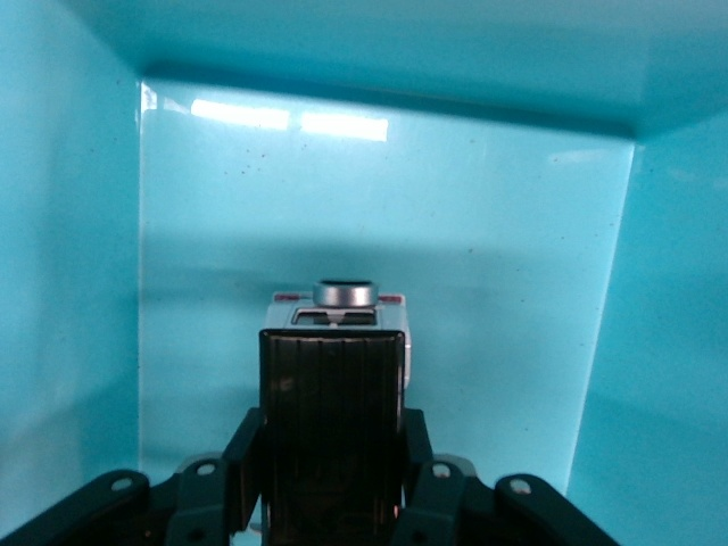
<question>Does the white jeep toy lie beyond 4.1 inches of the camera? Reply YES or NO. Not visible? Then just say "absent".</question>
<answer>YES</answer>
